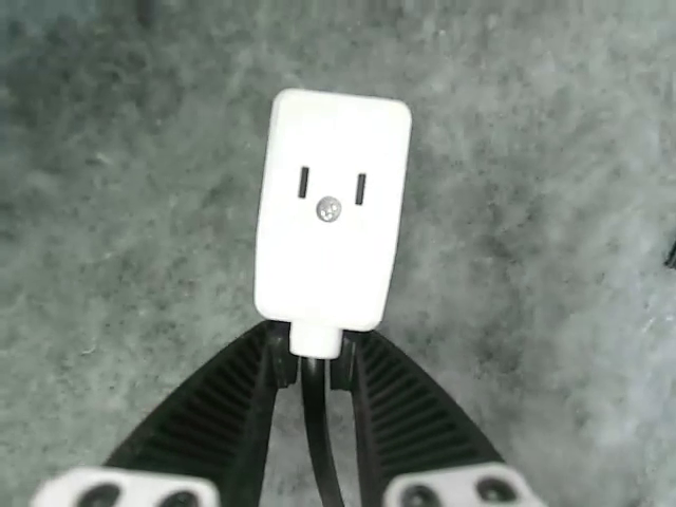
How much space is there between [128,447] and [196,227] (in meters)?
0.056

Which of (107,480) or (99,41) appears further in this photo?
(99,41)

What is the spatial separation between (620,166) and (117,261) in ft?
0.454

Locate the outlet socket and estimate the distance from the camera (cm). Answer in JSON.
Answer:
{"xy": [333, 202], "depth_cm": 10.0}

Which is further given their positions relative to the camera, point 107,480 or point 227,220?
point 227,220

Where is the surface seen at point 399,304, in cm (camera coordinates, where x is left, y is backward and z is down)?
(-1.5, -13.5, 1.4)

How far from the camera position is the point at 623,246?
0.143m

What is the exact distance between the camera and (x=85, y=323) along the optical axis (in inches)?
4.80

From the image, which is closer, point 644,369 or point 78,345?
point 78,345

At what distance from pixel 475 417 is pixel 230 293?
8.5cm

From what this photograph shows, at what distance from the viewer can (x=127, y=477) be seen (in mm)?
72

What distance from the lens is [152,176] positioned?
0.116m

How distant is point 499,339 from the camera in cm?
14.3

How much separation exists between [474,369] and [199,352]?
0.081 meters

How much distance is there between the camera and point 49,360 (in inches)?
4.84

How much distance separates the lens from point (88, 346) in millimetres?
124

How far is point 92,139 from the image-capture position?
0.365 ft

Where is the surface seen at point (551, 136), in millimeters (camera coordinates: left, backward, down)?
(-56, -130, -32)
